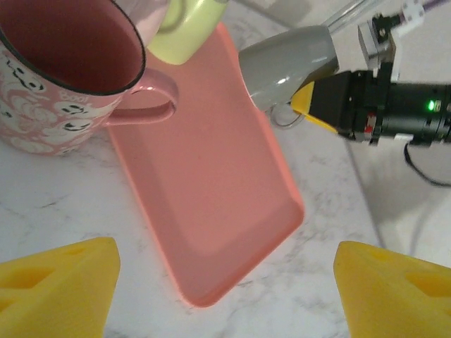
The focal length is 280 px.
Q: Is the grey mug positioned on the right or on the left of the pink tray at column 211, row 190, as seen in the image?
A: right
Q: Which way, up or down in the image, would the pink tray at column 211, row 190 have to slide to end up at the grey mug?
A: up
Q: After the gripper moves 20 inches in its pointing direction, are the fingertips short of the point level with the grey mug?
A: no
